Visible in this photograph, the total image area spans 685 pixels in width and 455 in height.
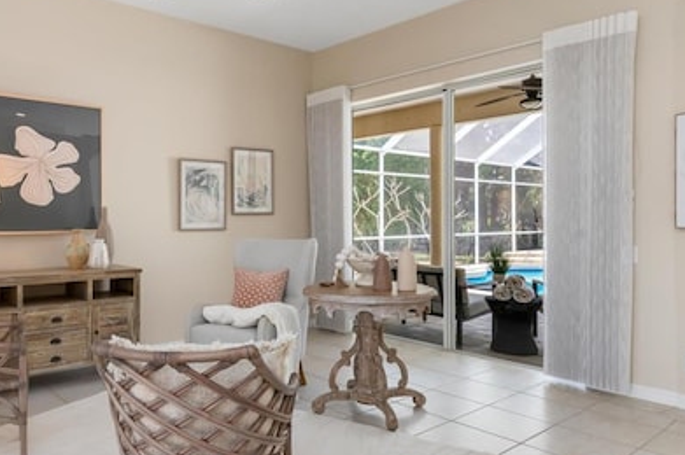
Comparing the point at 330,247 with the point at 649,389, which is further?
the point at 330,247

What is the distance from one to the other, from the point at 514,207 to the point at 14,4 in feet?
14.3

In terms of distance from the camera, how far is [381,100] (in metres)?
5.64

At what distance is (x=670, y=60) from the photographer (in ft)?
12.4

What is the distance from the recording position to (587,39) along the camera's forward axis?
13.3 feet

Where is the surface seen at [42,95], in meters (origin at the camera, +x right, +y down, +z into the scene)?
(-2.36, -1.05, 4.04)

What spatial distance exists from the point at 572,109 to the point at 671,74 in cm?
60

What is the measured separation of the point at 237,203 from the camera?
213 inches

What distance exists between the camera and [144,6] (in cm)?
456

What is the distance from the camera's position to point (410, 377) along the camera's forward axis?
4.33 m

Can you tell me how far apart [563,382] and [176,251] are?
10.9 ft

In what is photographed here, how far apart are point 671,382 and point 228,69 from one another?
438cm

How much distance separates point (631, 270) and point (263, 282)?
247 centimetres

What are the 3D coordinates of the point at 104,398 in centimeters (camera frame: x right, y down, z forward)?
(-162, 116, 360)

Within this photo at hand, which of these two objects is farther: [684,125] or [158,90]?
[158,90]

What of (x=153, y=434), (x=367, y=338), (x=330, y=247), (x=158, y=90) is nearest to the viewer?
(x=153, y=434)

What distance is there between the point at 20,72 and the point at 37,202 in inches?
39.8

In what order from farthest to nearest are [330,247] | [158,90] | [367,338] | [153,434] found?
[330,247]
[158,90]
[367,338]
[153,434]

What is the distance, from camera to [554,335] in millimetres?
4262

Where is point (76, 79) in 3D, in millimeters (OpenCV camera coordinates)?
(-2184, -1215, 4232)

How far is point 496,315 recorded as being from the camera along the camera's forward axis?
5052mm

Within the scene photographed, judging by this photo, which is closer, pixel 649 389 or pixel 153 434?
pixel 153 434

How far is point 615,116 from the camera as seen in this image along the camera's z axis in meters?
3.94
